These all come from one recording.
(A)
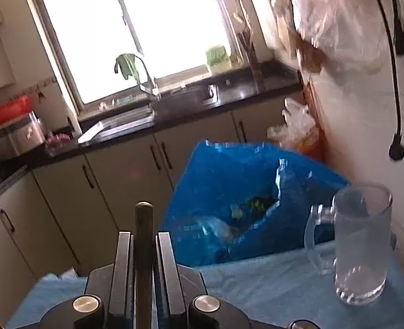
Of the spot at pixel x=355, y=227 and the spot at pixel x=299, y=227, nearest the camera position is the spot at pixel x=355, y=227.
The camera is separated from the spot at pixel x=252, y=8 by 155 centimetres.
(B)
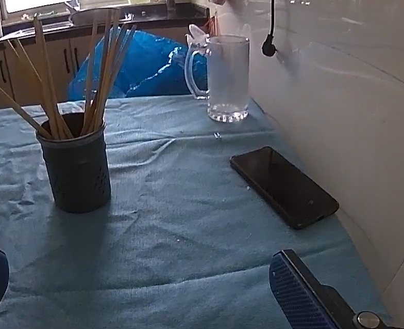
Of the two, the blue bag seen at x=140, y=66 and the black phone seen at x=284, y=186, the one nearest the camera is the black phone.
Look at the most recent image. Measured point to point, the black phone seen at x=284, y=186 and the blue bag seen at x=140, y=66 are 67 centimetres apart.
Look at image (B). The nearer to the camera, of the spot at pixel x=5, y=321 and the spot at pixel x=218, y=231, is the spot at pixel x=5, y=321.
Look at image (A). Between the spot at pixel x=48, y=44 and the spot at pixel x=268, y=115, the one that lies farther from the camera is the spot at pixel x=48, y=44.
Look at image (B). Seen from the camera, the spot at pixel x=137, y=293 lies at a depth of 27 centimetres.
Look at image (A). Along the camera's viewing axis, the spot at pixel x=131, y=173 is 151 centimetres out.
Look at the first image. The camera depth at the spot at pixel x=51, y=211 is 163 centimetres.
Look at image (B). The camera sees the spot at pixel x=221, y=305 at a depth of 26 centimetres.
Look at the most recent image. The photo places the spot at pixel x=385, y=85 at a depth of 40 centimetres.
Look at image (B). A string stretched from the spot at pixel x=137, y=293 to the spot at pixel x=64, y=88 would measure 150 centimetres.
